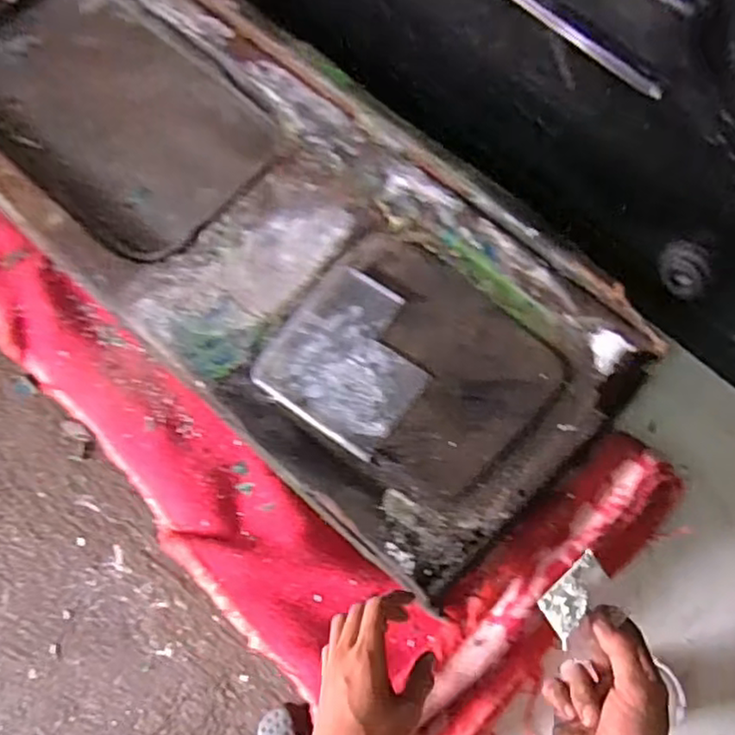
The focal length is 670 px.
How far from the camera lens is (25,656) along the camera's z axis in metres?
1.28

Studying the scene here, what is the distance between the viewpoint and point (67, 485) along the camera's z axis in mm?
1432

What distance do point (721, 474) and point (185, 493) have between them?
588 millimetres

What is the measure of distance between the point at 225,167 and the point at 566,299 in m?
0.42

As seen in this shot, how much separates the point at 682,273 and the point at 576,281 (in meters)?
0.10

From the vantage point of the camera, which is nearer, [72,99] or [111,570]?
[72,99]

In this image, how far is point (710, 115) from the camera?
0.59 meters

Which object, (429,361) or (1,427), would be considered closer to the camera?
(429,361)

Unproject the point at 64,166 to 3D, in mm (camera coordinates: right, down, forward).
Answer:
(-362, -225, 865)

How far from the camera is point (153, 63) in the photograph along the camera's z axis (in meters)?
0.93

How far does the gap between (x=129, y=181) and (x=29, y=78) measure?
0.738 ft

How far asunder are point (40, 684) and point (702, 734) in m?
1.23

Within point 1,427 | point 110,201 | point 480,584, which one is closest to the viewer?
point 480,584

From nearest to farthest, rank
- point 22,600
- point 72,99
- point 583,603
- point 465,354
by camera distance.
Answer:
point 583,603 → point 465,354 → point 72,99 → point 22,600

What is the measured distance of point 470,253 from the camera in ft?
2.53

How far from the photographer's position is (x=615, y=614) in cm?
44.3

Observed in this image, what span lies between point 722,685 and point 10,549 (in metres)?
1.36

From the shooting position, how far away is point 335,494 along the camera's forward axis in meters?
0.65

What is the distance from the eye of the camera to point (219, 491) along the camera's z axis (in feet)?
2.37

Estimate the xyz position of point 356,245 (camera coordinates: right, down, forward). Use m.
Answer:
(-0.012, -0.124, 0.780)

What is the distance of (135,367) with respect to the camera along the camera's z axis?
795 millimetres

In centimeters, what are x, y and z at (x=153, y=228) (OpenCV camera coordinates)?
(-24.1, -14.6, 80.4)

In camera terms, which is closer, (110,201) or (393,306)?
(393,306)
